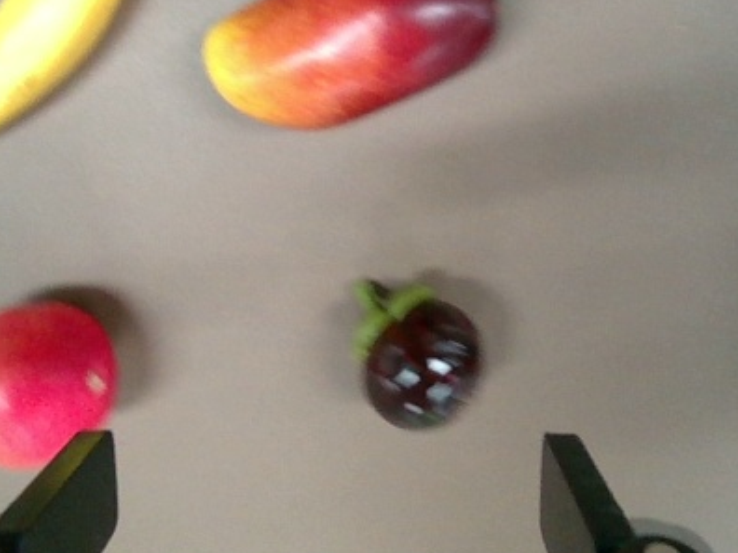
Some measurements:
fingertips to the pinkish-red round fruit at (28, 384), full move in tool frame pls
left 14.2 cm, then down 3.3 cm, then forward 14.9 cm

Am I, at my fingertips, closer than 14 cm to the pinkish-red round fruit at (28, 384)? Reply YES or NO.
NO

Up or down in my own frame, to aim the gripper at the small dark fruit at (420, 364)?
down

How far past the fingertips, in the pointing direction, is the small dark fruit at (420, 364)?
approx. 15.5 cm

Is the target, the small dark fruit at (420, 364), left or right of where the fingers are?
right

